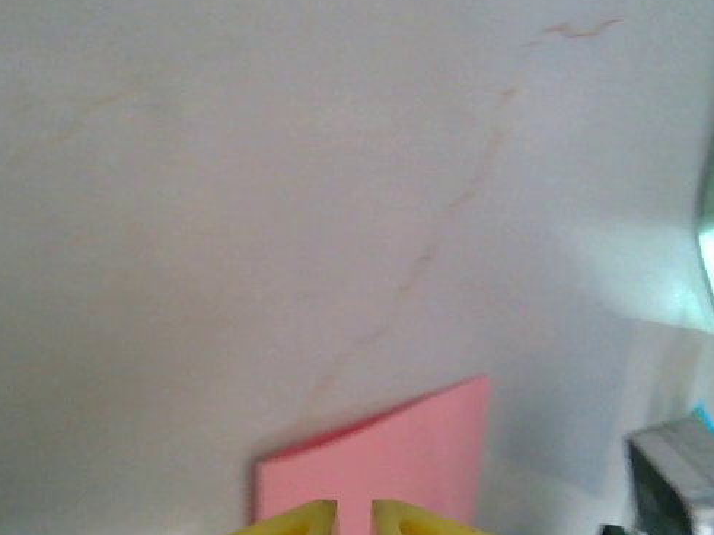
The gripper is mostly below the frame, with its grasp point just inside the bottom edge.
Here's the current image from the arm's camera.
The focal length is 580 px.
> How far in front of the end effector tip, along its axis, is the pink paper at (417, 454) in m? Round it.
roughly 0.07m
